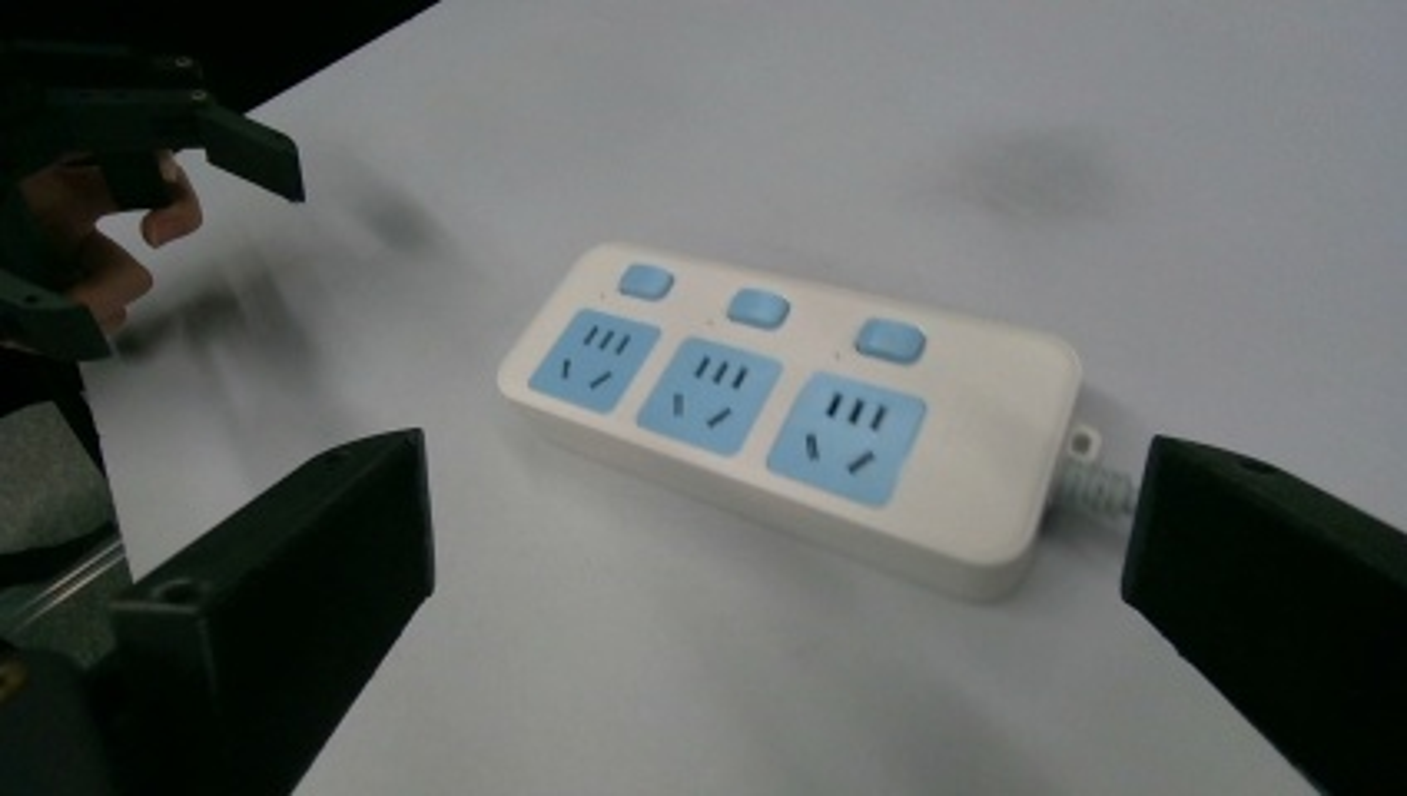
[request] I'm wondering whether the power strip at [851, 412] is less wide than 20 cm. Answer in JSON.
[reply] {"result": true}
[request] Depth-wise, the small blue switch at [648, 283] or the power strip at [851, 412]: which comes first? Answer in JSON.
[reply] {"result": "power strip"}
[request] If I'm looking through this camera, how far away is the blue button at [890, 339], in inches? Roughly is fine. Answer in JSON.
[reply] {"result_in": 8}
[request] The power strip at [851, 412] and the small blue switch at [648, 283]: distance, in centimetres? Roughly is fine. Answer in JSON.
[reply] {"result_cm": 9}
